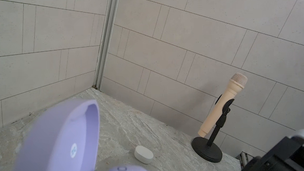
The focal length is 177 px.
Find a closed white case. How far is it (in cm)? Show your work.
Location: (143, 154)
Endpoints: (134, 150), (152, 159)
Apparent size = sqrt((152 - 134)^2 + (159 - 150)^2) = 20 px
Actual size: about 6.0 cm
Distance = focal length * actual size / apparent size = 177 * 6.0 / 20 = 53.1 cm
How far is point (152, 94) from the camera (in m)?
0.851
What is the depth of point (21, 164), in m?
0.044
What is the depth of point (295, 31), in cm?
58.9
